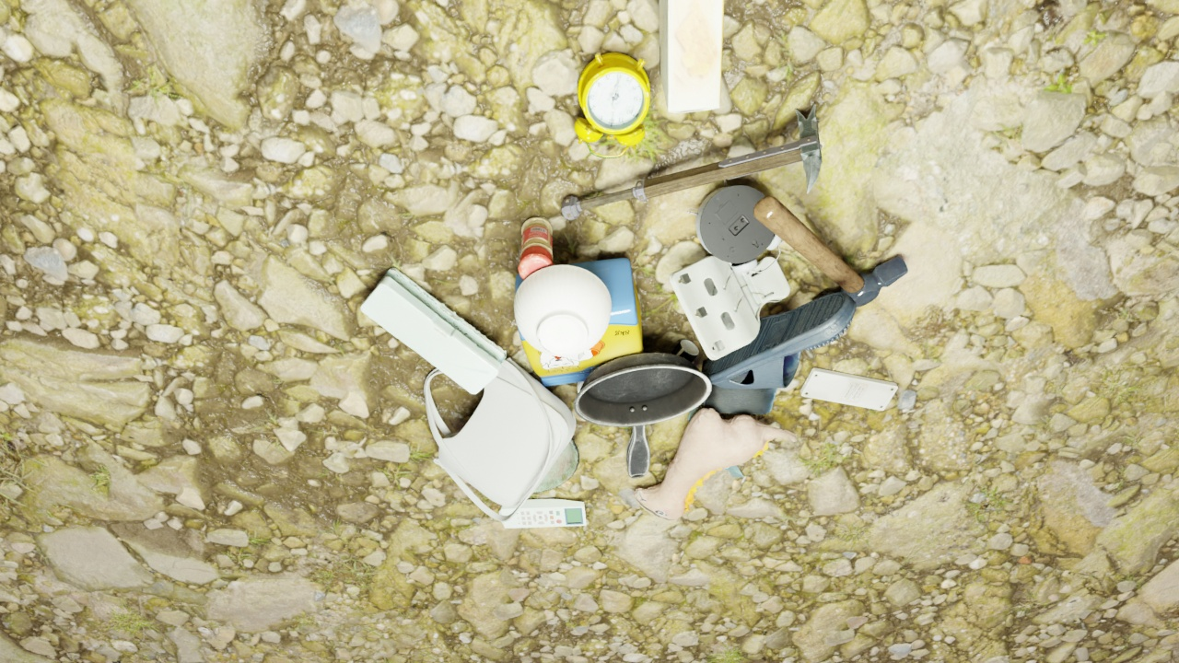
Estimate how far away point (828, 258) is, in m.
0.998
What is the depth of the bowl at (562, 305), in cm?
99.5
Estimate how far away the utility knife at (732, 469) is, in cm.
132.3
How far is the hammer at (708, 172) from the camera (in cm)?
99.0
